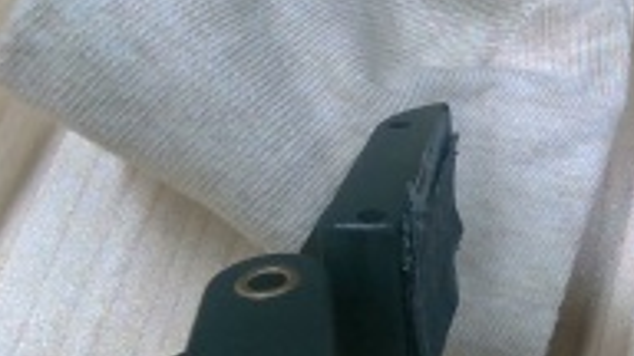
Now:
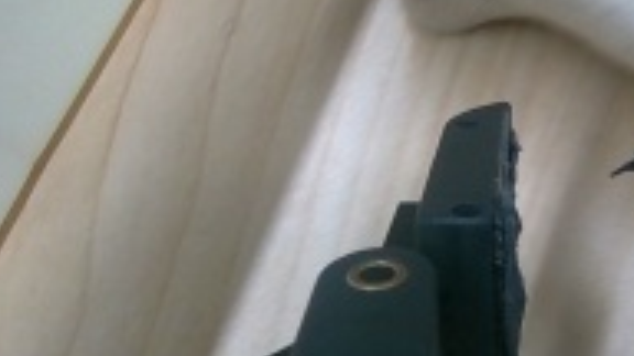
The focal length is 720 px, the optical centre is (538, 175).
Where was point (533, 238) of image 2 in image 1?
out of view
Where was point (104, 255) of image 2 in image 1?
out of view
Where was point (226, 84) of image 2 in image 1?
out of view
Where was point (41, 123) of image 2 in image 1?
out of view
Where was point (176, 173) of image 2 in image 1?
out of view
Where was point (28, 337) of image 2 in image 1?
out of view
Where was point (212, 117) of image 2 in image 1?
out of view
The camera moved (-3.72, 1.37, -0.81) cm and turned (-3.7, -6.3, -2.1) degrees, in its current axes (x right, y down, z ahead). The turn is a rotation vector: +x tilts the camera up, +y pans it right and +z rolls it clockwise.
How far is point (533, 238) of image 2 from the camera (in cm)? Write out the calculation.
Match in image 1: out of view, so can't triangulate
Estimated depth ≈ 13.0 cm
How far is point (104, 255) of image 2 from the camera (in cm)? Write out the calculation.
Match in image 1: out of view, so can't triangulate
Estimated depth ≈ 12.3 cm
